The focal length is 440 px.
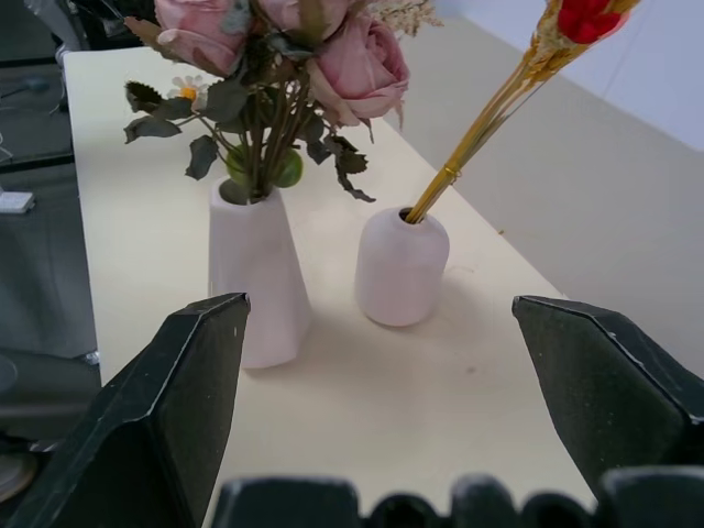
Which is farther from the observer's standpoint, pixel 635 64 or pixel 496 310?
pixel 635 64

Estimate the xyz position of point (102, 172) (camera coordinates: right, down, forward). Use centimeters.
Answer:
(-27.1, -10.0, 48.2)

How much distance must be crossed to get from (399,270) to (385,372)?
0.275 feet

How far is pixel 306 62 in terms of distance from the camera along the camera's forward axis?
0.646ft

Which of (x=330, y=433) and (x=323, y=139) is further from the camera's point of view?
(x=330, y=433)

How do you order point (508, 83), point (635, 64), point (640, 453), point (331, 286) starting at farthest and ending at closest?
point (635, 64) > point (331, 286) > point (508, 83) > point (640, 453)

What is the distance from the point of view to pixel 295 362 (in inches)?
13.29

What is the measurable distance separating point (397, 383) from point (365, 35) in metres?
0.242

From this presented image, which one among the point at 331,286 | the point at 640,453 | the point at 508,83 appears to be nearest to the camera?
the point at 640,453

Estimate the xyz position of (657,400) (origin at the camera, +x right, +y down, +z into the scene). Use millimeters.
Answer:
(44, 20, 61)

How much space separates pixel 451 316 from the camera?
385mm

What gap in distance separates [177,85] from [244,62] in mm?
507

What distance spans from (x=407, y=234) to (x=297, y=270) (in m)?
0.084

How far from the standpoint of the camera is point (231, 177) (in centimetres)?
26.0

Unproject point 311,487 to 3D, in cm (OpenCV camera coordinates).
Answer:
(-0.4, 2.5, 4.8)

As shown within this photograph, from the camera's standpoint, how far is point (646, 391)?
63mm

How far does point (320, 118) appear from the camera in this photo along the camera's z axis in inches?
8.98

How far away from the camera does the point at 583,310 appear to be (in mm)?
81

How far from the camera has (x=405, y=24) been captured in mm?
211

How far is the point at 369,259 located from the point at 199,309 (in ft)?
0.819

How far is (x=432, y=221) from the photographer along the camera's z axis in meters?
0.329

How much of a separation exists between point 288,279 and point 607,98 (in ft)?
2.292

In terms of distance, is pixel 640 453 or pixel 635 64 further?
pixel 635 64
